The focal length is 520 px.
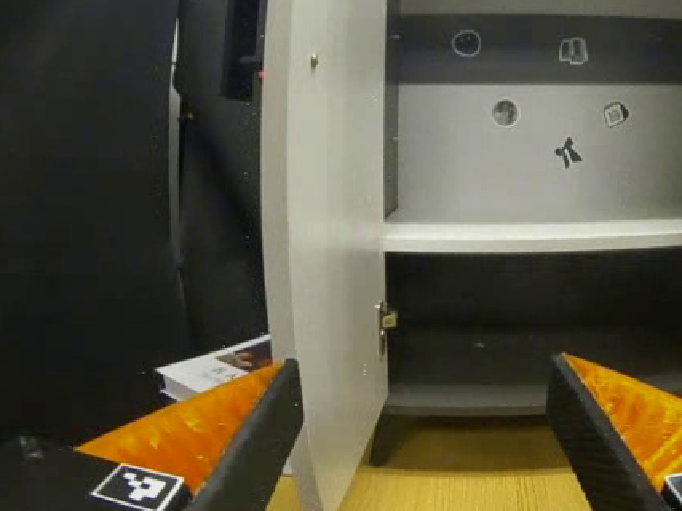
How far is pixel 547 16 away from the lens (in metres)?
0.598

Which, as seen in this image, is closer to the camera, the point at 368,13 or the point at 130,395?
the point at 368,13

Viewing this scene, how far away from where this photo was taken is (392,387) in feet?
1.744

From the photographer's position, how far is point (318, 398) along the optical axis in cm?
28.3

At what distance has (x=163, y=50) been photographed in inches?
35.37

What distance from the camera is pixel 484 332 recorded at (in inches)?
26.14

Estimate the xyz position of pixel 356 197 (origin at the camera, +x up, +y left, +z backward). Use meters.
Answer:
(0.046, -0.011, -0.358)

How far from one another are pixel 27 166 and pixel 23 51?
20.2 cm

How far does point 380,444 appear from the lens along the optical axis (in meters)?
0.555

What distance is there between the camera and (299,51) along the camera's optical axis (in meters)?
0.223

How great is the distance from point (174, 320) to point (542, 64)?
34.31 inches

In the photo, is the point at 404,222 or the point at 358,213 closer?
the point at 358,213

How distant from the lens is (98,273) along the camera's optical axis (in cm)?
84.0

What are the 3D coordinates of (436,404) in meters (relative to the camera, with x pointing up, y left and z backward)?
(-0.173, -0.088, -0.489)

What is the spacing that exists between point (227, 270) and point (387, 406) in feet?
1.994

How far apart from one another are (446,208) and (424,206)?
32 millimetres

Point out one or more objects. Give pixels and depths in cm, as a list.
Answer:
- cabinet shelves [582, 232]: 45.2 cm

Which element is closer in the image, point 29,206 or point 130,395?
point 29,206
